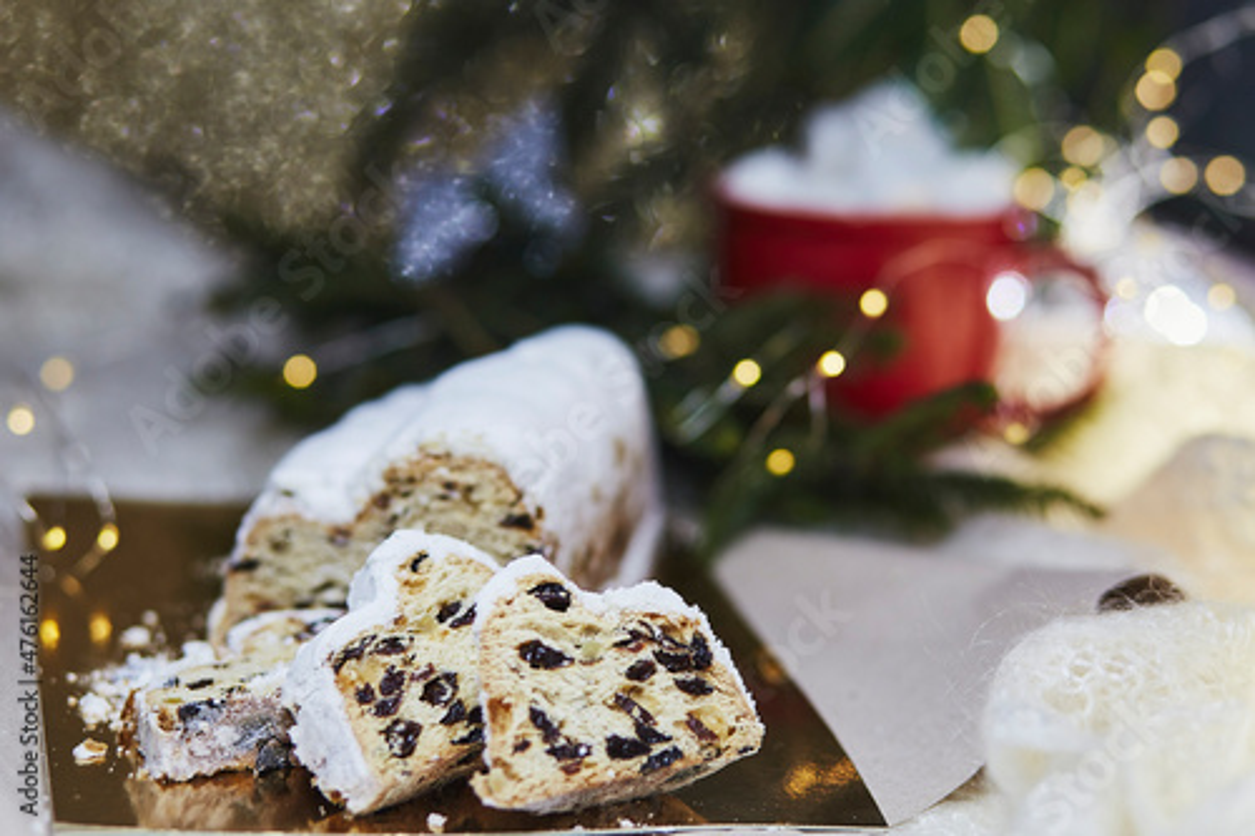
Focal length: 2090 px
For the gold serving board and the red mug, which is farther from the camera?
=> the red mug
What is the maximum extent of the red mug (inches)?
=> approx. 5.8in
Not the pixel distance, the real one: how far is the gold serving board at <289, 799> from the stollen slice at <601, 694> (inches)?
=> approx. 3.4in
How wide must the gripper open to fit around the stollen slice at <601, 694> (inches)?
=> approx. 3.0in
